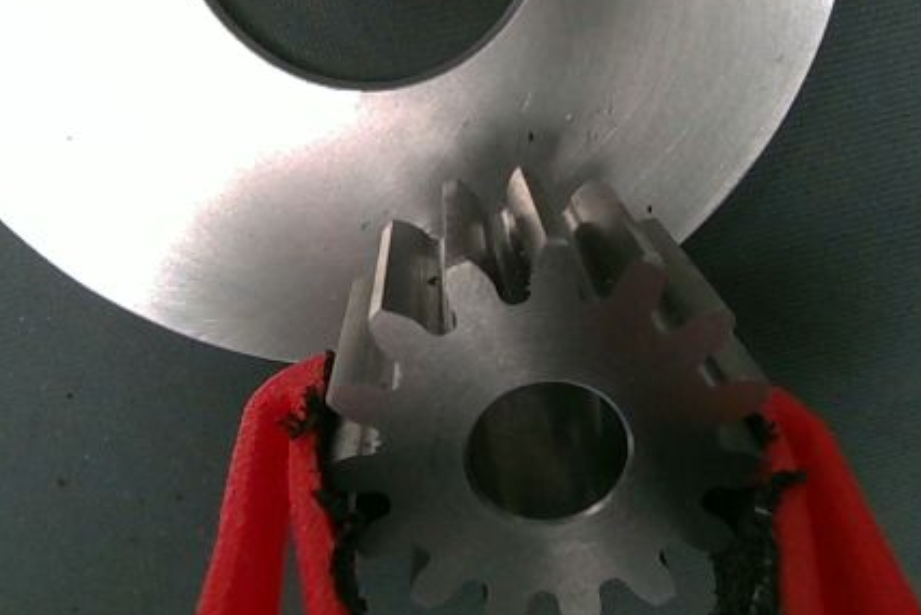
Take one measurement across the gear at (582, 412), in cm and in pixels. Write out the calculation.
Actual size ≈ 4.0 cm
Edges: (334, 371), (753, 441)
Size in pixels = √((753 − 334)² + (441 − 371)²) = 425 px
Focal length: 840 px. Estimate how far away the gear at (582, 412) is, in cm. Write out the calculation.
Depth = focal length × actual size ÷ size in pixels = 840 × 4.0 ÷ 425 = 7.9 cm
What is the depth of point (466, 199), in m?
0.101
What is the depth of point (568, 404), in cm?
8.5
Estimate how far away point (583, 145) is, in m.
0.123
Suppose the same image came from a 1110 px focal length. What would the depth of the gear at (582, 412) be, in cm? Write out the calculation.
Depth = focal length × actual size ÷ size in pixels = 1110 × 4.0 ÷ 425 = 10.4 cm
